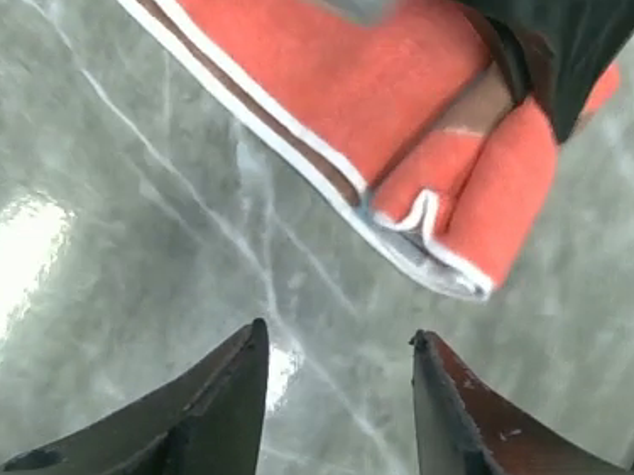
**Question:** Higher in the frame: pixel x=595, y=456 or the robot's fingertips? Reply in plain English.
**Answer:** The robot's fingertips are higher in the frame.

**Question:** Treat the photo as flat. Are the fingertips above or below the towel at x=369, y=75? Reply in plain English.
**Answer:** The fingertips appear below the towel at x=369, y=75 in the photo.

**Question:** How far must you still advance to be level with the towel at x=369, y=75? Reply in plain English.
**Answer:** In the pointing direction, the distance still to close between the jaws and the towel at x=369, y=75 is 17 cm.

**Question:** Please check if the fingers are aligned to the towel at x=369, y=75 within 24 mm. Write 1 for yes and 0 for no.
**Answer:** 0

